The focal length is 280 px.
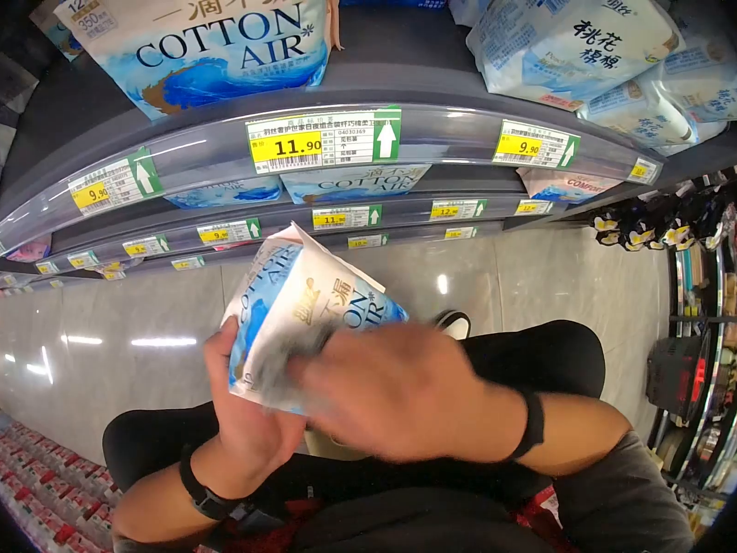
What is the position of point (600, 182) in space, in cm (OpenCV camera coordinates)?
(35.2, -13.7, 30.3)

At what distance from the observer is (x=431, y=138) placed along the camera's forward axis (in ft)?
0.567

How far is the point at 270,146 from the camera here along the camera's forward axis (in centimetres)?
15.1

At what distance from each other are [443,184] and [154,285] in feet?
2.599

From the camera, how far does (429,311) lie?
0.773 meters

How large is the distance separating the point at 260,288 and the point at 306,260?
0.125 ft

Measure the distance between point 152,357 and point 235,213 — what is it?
671 millimetres

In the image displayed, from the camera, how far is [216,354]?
177 mm

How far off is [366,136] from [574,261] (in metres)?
1.067

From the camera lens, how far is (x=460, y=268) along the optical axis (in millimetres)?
794

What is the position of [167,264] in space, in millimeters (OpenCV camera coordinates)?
(-560, -28, 643)

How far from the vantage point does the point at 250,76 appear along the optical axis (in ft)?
0.348

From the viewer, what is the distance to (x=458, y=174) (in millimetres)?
375

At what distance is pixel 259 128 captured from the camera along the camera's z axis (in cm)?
14.1

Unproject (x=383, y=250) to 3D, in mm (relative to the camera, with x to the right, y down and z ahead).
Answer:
(42, -71, 786)

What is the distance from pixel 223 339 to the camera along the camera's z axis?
0.602 feet
